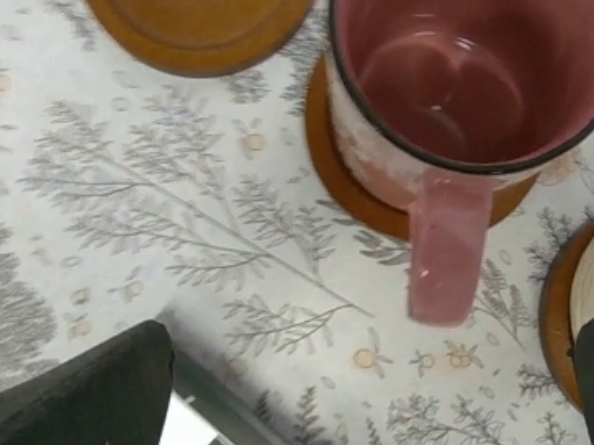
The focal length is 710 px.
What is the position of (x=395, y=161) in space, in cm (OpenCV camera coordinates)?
(2.9, -1.8, 20.7)

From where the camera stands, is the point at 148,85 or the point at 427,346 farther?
the point at 148,85

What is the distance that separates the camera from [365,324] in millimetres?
310

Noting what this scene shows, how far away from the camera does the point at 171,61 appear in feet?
1.04

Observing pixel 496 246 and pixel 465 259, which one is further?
pixel 496 246

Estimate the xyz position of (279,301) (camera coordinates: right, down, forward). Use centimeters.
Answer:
(-0.7, 3.5, 31.4)

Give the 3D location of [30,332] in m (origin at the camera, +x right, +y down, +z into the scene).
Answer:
(-0.115, 0.048, 0.320)

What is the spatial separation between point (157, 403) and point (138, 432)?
0.48 inches

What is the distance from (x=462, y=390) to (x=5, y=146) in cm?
22.9

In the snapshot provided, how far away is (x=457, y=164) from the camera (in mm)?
188

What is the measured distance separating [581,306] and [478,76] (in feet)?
0.36

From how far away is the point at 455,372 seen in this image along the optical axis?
305mm

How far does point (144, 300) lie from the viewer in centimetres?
31.8

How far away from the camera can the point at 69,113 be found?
0.33 m

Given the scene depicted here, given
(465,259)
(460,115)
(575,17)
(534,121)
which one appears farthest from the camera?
(460,115)

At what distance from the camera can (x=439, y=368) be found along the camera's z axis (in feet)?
1.00

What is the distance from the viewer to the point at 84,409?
10.8 centimetres

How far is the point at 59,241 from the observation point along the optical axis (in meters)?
0.32

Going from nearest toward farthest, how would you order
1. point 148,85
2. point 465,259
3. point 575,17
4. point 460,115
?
point 465,259 < point 575,17 < point 460,115 < point 148,85

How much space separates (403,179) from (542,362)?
13.2 centimetres

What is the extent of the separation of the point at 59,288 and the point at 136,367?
205mm

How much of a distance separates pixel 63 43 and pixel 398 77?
5.96 inches

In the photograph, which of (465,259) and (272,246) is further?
(272,246)
